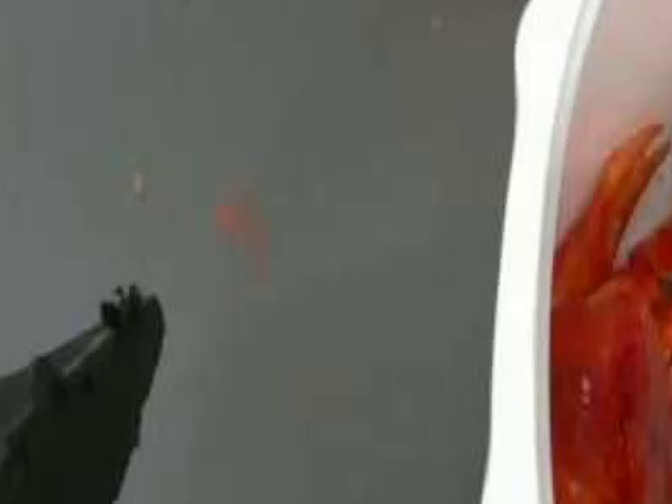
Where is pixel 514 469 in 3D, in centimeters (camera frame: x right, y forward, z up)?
(1.9, 8.4, -1.7)

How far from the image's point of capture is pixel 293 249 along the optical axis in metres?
0.189

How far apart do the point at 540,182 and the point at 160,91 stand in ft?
0.406

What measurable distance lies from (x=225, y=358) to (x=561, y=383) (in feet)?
0.253

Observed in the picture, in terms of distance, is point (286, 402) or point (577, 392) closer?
point (577, 392)

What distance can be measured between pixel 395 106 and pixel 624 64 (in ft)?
0.195

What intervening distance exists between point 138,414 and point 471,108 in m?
0.117

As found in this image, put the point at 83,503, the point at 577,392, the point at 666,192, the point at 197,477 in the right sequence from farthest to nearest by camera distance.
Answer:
the point at 666,192
the point at 197,477
the point at 577,392
the point at 83,503

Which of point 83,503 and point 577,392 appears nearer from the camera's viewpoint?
point 83,503

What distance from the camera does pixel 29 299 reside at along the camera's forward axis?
0.181 m

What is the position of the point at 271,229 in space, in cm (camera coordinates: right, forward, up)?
(-1.4, 19.0, 0.4)

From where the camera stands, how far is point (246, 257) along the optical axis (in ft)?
0.616

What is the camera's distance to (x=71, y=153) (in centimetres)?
19.2

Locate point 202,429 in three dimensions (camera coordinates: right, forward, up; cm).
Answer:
(-2.8, 17.6, -2.9)

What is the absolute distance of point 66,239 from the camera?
0.186 meters

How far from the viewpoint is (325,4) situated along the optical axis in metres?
0.209

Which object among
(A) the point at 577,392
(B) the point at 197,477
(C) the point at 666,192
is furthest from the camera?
(C) the point at 666,192

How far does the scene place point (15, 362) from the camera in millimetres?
177

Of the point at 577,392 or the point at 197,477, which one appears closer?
the point at 577,392

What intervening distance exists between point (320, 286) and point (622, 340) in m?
0.074

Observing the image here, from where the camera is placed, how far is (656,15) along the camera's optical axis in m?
0.160

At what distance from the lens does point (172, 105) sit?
197mm

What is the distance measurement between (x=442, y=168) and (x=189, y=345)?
0.067m
